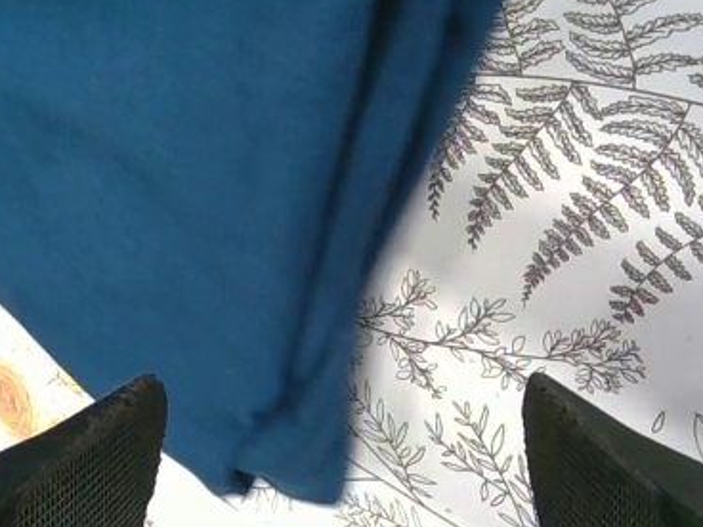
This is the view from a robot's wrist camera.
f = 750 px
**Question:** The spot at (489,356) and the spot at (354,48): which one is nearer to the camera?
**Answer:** spot at (354,48)

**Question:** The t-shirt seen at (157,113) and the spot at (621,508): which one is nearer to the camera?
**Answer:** spot at (621,508)

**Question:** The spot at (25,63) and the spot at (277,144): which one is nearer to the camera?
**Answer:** spot at (277,144)

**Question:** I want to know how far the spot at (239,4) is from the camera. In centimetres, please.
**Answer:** 16.8

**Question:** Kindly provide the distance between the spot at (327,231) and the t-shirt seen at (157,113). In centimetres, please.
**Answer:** 5.2

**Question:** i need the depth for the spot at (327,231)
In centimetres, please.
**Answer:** 18.8

